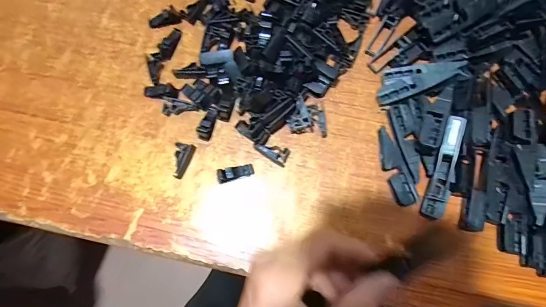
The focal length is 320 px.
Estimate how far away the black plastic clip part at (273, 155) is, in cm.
27.0
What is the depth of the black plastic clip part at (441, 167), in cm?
24.8
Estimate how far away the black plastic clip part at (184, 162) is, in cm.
26.9
